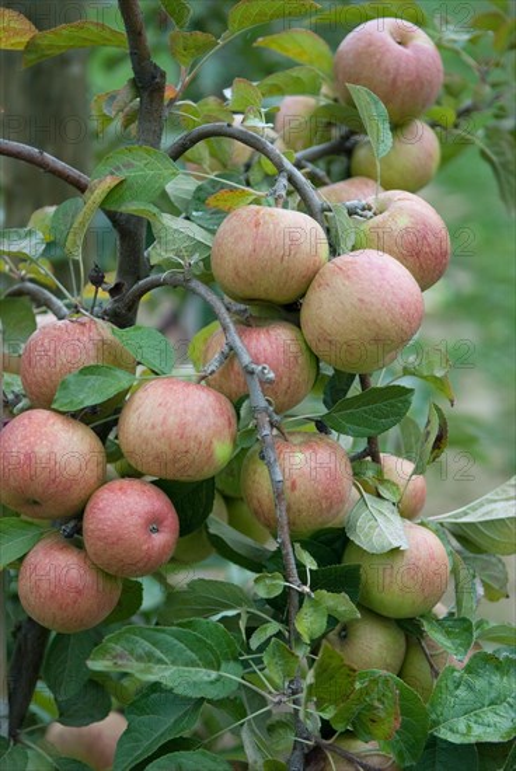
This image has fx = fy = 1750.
By my estimate, the apple seen at (361, 311) is one hundred six centimetres from the camera.
The camera is separated from the green leaf seen at (174, 658) by one hundred four centimetres.
The scene depth at the spot at (70, 562) is one hundred eight centimetres.
The camera is separated from the spot at (398, 623) by one hundred seventeen centimetres.
From the viewpoint of this photo, the spot at (198, 642) is one hundred five centimetres away.
The image puts the spot at (27, 467) at a depth of one hundred six centimetres.
